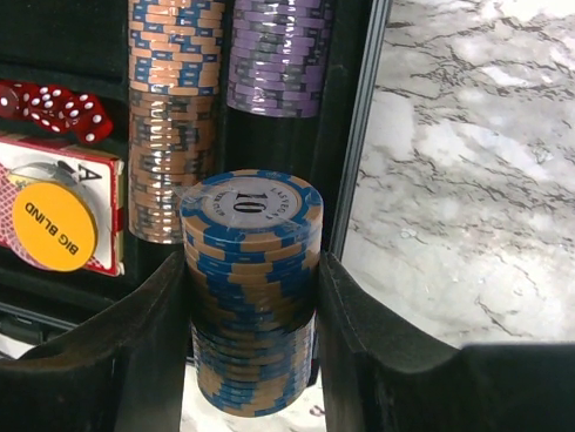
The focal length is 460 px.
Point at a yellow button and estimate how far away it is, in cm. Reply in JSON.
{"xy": [53, 222], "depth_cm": 22.8}
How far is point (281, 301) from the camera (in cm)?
12.4
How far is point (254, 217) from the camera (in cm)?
12.3
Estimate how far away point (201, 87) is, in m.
0.189
